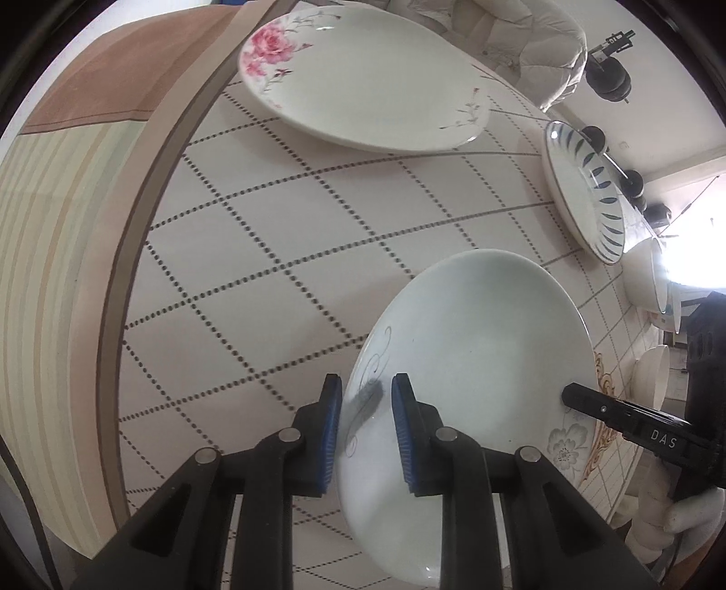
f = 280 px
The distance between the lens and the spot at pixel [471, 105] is 21 cm.
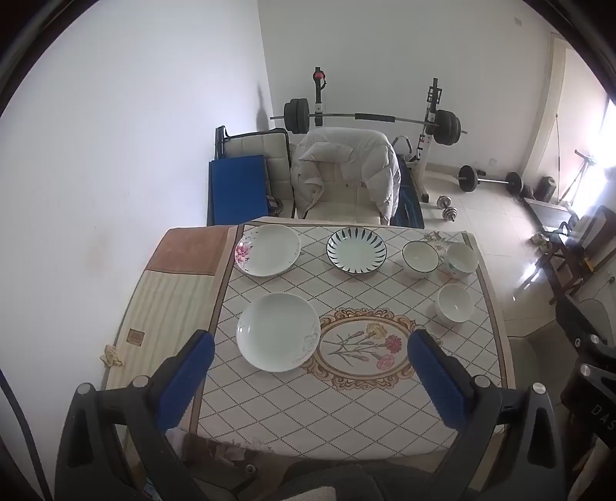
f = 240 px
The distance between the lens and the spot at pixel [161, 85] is 60 cm.
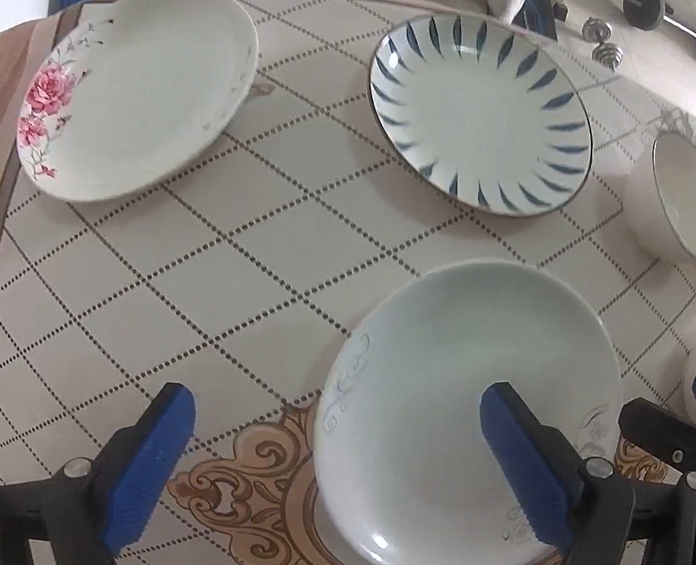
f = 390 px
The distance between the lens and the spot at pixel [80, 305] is 23 cm.
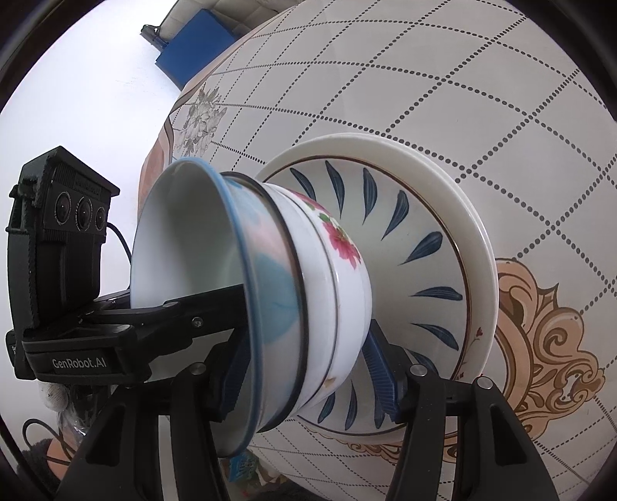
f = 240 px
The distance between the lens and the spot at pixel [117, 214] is 58 cm.
